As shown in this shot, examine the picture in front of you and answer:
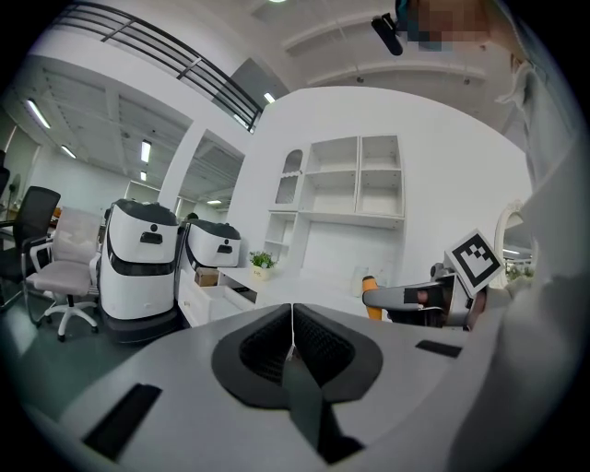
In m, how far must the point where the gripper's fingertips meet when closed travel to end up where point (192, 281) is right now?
0.65

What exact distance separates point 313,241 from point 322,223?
17.1 centimetres

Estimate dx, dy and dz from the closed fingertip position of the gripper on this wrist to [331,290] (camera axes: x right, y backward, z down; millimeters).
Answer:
(251, -762, 310)

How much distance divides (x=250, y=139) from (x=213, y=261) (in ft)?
7.02

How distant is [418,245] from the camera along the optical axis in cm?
72.3

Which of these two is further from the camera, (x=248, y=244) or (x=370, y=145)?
(x=248, y=244)

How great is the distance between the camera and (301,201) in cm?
103.1

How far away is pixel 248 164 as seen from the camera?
1952mm

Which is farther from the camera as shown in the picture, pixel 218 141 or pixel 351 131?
pixel 218 141

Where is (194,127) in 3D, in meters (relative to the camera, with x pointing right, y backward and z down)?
(-1.289, -1.314, -1.430)

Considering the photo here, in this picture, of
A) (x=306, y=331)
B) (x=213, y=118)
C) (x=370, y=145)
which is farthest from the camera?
(x=213, y=118)

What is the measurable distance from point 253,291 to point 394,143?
1601 millimetres

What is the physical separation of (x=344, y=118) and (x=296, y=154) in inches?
30.73

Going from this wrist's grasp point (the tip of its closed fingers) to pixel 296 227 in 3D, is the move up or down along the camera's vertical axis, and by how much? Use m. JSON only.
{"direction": "up", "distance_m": 0.121}

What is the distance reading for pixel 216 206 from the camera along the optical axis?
5535 millimetres

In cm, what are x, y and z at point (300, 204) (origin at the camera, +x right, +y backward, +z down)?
(5.7, -101.7, -24.1)

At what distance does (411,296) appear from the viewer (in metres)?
0.13

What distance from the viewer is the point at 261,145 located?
1889mm

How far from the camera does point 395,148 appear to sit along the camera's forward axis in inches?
32.30

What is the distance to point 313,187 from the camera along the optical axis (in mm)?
1167

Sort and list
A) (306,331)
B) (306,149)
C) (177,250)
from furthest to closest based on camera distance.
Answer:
(177,250) > (306,149) > (306,331)

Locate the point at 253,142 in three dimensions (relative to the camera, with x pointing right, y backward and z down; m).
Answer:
(-0.671, -2.064, -1.610)

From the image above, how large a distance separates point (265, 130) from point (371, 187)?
6.570 feet

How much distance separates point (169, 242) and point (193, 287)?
2.066 feet

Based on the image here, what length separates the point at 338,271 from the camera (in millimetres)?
1008

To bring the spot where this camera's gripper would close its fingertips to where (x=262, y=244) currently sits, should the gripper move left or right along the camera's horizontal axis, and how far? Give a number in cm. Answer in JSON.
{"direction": "left", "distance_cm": 25.8}

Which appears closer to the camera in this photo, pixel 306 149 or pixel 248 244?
pixel 306 149
